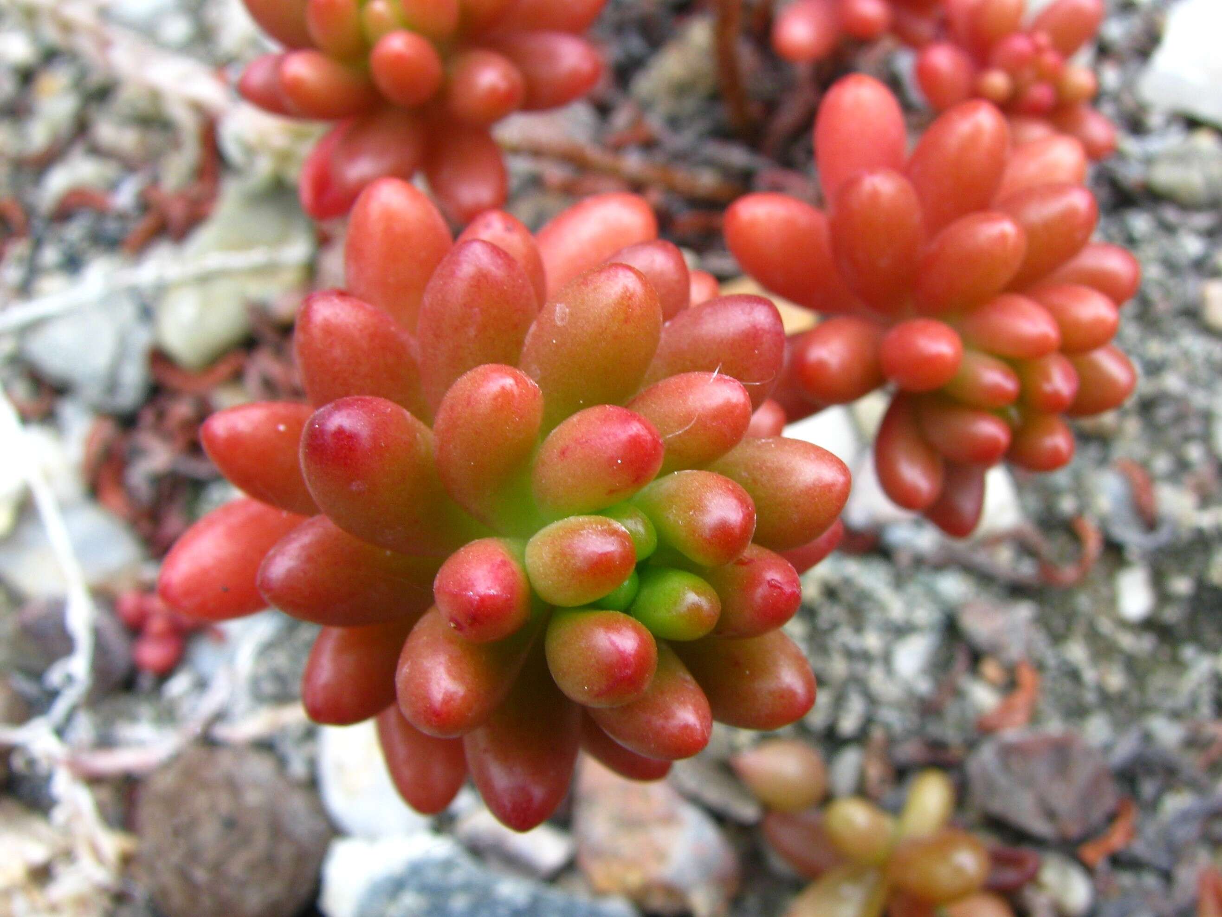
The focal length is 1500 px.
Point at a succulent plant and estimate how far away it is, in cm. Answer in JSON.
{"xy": [520, 501], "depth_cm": 10.2}
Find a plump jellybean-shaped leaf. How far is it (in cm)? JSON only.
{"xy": [342, 577], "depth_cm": 10.2}
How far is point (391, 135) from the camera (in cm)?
13.7
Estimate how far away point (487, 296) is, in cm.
10.2
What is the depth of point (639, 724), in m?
0.098
